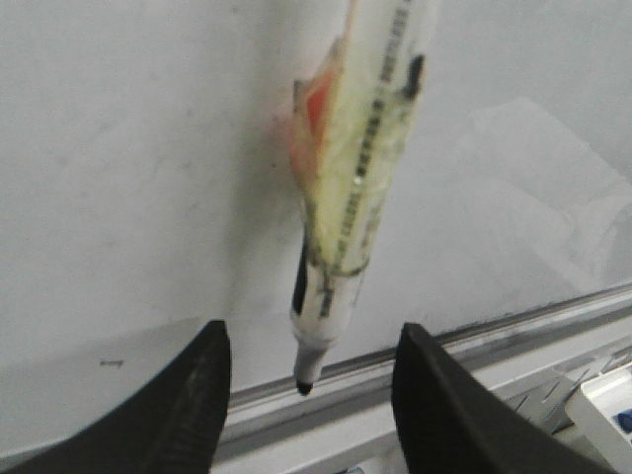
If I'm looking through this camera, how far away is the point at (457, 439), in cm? 8 centimeters.
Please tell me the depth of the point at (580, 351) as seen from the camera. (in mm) 318 millimeters.
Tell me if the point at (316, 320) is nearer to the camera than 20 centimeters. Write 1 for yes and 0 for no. 1
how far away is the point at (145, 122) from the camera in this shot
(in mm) 90 millimeters.
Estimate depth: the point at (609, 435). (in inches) 15 inches.
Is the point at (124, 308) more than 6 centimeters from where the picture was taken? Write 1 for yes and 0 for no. 1
